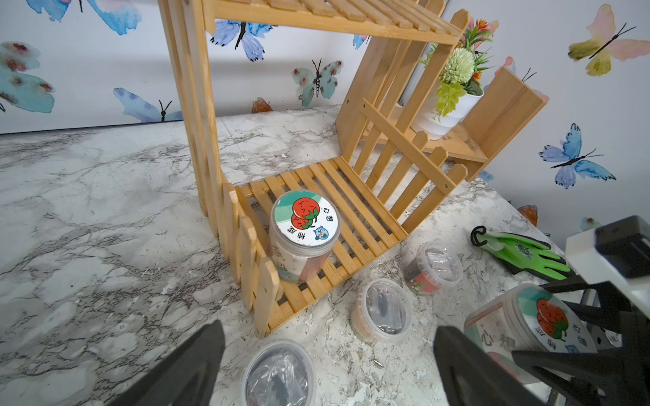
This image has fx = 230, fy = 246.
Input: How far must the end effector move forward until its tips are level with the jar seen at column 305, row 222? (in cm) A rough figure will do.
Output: 16
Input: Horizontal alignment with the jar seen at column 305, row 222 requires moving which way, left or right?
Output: left
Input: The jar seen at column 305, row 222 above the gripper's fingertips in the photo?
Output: yes
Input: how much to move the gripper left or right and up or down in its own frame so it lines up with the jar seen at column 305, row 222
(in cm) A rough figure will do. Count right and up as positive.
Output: [-3, -4]
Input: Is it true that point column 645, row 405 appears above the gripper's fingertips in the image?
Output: no
